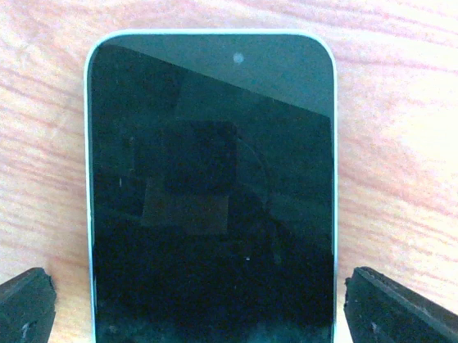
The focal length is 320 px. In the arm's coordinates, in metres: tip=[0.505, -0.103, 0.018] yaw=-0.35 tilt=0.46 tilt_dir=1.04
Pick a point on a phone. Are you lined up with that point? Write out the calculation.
Phone: pixel (210, 202)
Spot straight below the gripper: (199, 287)
Gap right in the image ≈ 0.003 m
Gap up in the image ≈ 0.026 m
Image right, in the arm's axes = (cos(yaw), sin(yaw)) = (cos(-0.35), sin(-0.35)) = (0.939, -0.343)
Image up, in the arm's axes = (-sin(yaw), cos(yaw)) = (0.343, 0.939)
Move = gap right × image right + gap up × image up = 0.003 × (0.939, -0.343) + 0.026 × (0.343, 0.939) = (0.012, 0.023) m
Target = tip + move = (0.505, -0.103) + (0.012, 0.023) = (0.517, -0.080) m
Length of the move = √(0.012² + 0.023²) = 0.026 m
Lined up (within 0.02 m)? 0.026 ≥ 0.02, so no
